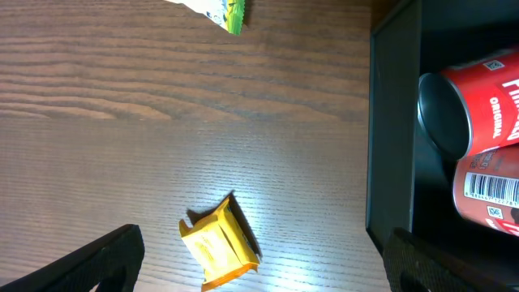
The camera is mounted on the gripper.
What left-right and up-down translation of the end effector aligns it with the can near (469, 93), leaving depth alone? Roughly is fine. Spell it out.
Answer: right: thirteen centimetres and up: three centimetres
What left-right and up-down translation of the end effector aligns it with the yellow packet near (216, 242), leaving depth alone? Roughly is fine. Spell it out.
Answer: left: four centimetres and down: eleven centimetres
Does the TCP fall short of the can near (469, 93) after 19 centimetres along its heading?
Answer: nope
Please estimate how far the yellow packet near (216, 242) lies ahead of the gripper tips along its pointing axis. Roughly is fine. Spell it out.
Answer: eleven centimetres
